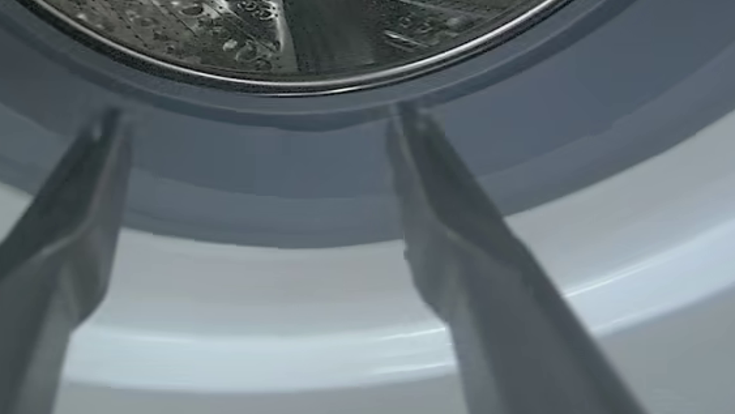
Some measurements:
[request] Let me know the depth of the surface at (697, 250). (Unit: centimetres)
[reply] The depth is 30 centimetres.
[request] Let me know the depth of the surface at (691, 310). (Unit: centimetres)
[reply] The depth is 31 centimetres.
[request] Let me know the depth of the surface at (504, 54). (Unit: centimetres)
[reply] The depth is 29 centimetres.
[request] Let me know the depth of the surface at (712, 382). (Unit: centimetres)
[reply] The depth is 40 centimetres.
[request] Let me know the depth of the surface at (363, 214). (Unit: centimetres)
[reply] The depth is 26 centimetres.
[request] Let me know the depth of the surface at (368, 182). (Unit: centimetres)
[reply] The depth is 26 centimetres.
